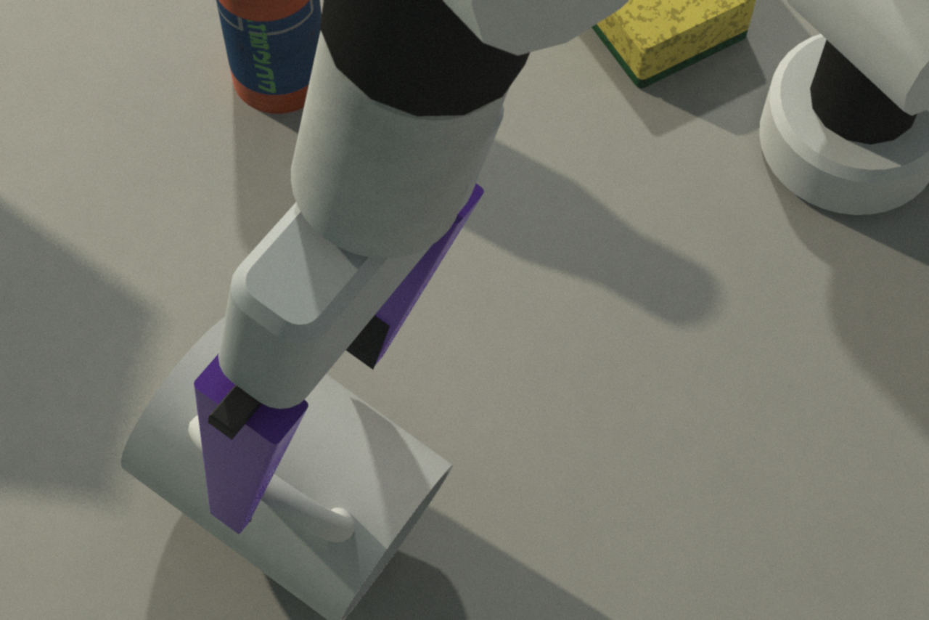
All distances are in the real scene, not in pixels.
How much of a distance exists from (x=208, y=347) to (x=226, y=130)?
0.603 ft

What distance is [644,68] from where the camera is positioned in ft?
2.454

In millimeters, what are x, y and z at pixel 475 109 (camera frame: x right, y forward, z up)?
(2, 362, 44)

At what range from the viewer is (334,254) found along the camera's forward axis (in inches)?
16.60

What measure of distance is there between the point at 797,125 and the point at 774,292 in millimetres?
73

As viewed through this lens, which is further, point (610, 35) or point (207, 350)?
point (610, 35)

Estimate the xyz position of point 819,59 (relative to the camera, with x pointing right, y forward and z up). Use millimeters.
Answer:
(153, 702, 108)

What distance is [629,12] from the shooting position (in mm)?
747

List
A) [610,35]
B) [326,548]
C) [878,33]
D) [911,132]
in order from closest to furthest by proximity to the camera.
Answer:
[326,548] < [878,33] < [911,132] < [610,35]

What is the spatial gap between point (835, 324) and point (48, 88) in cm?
37.4

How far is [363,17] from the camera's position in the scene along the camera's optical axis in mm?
339

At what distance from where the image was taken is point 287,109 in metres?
0.753

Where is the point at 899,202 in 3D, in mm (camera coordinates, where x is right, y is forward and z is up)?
(193, 725, 48)

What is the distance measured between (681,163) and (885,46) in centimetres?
13.2

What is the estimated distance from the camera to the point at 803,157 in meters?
0.709

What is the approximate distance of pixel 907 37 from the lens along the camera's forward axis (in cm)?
62.8

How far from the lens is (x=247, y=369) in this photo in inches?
17.27

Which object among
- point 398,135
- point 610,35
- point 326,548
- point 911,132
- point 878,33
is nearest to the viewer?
point 398,135

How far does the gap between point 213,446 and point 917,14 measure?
0.320 metres

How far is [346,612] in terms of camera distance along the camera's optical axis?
0.623 meters

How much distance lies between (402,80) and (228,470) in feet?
0.644

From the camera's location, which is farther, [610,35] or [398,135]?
[610,35]
